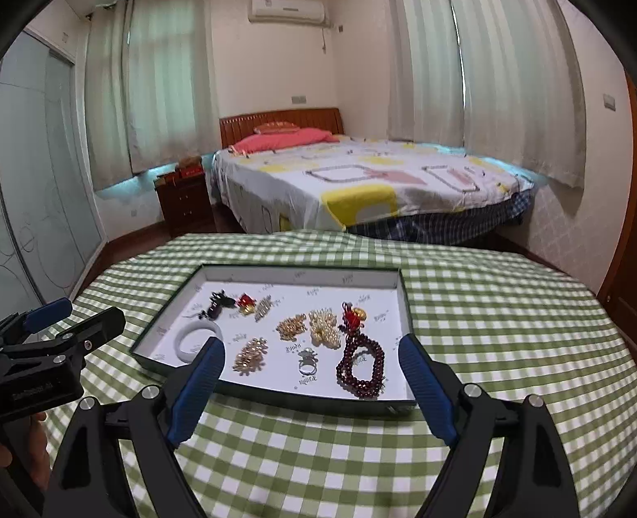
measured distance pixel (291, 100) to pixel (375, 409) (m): 2.87
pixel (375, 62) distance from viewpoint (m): 1.83
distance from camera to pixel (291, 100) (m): 2.34
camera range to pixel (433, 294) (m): 0.35
